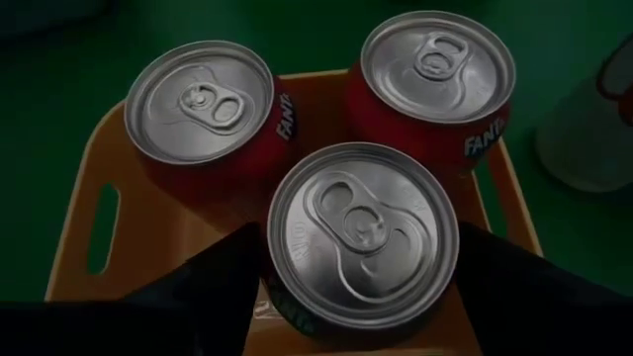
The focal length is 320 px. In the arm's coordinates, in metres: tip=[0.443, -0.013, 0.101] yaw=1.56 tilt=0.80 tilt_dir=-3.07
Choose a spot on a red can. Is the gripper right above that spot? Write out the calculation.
Red can: at (363, 238)
Where the gripper would land: (350, 234)
Error right in the image ≈ 0.003 m
Error up in the image ≈ -0.008 m
Image right, in the arm's axes = (cos(yaw), sin(yaw)) = (cos(1.56), sin(1.56)) = (0.011, 1.000)
Image up, in the arm's axes = (-sin(yaw), cos(yaw)) = (-1.000, 0.011)
Move = error right × image right + error up × image up = 0.003 × (0.011, 1.000) + (-0.008) × (-1.000, 0.011) = (0.008, 0.003) m
Goal = tip + move = (0.443, -0.013) + (0.008, 0.003) = (0.451, -0.010) m
Distance to move = √(0.008² + 0.003²) = 0.009 m
Lined up (within 0.02 m)? 0.009 < 0.02, so yes
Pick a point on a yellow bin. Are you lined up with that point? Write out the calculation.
Yellow bin: at (80, 237)
Where the gripper would land: (350, 234)
Error right in the image ≈ -0.129 m
Error up in the image ≈ 0.011 m
Image right, in the arm's axes = (cos(yaw), sin(yaw)) = (cos(1.56), sin(1.56)) = (0.011, 1.000)
Image up, in the arm's axes = (-sin(yaw), cos(yaw)) = (-1.000, 0.011)
Move = error right × image right + error up × image up = -0.129 × (0.011, 1.000) + 0.011 × (-1.000, 0.011) = (-0.012, -0.129) m
Goal = tip + move = (0.443, -0.013) + (-0.012, -0.129) = (0.431, -0.142) m
Distance to move = √((-0.012)² + (-0.129)²) = 0.130 m
Lined up (within 0.02 m)? 0.130 ≥ 0.02, so no
